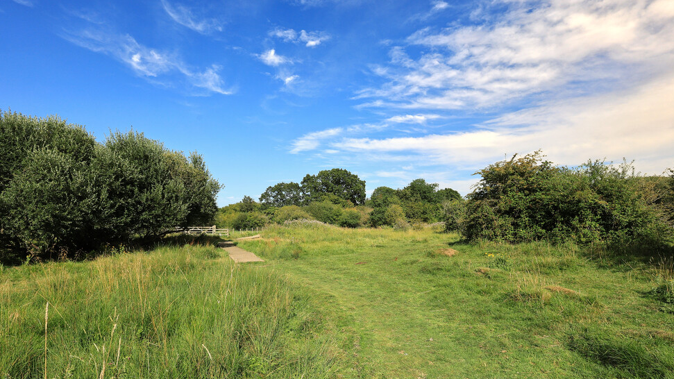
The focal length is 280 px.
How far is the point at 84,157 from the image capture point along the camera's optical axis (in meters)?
13.6

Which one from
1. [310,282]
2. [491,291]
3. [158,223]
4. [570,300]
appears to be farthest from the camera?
[158,223]

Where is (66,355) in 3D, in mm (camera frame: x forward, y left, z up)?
(2935, 2960, -1822)

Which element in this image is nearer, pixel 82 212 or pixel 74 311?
pixel 74 311

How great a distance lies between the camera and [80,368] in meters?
2.67

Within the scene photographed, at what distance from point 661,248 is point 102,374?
1162 centimetres

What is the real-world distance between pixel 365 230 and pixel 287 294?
2446 cm

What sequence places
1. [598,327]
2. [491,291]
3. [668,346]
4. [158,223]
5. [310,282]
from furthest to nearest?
[158,223] → [310,282] → [491,291] → [598,327] → [668,346]

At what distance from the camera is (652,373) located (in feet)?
10.7

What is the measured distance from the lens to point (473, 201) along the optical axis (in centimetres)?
1407

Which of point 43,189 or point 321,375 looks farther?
point 43,189

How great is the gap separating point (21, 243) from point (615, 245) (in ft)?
77.3

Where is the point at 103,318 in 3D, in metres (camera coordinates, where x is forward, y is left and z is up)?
(3.84, 3.32, -1.84)

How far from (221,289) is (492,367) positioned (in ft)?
15.2

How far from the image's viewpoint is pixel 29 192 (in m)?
10.7

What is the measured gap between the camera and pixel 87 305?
4.20 m

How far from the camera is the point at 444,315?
600 cm

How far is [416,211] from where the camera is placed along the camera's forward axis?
51278mm

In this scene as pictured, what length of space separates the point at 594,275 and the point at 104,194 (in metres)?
18.1

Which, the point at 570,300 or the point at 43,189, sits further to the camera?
the point at 43,189

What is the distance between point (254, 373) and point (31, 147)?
649 inches

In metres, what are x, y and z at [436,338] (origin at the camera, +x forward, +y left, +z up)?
(4.96, -1.79, -2.70)

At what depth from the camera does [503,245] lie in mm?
11445
